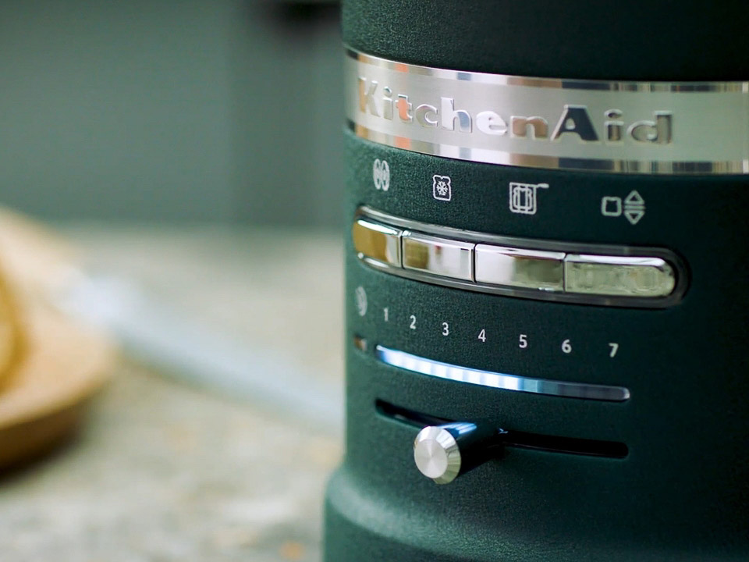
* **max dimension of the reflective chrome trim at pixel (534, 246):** 87 mm.
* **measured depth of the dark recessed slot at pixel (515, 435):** 459 mm.
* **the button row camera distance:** 440 mm.
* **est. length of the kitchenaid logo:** 80 mm.
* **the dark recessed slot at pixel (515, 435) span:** 68 mm.
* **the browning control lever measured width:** 14 mm.
